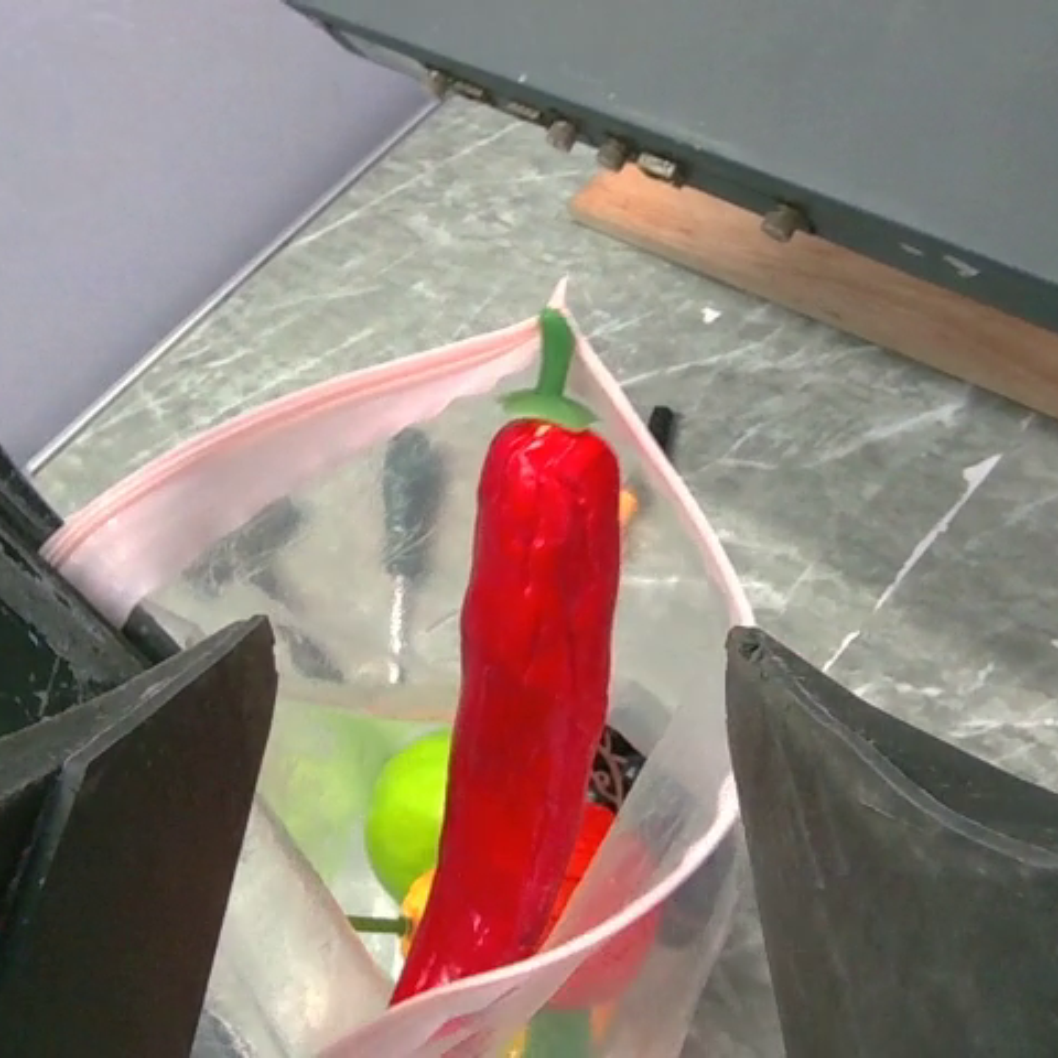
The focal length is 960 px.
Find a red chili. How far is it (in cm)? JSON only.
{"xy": [543, 578], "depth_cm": 18.0}
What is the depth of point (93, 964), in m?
0.089
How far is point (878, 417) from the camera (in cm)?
48.7
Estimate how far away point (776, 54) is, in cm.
27.3
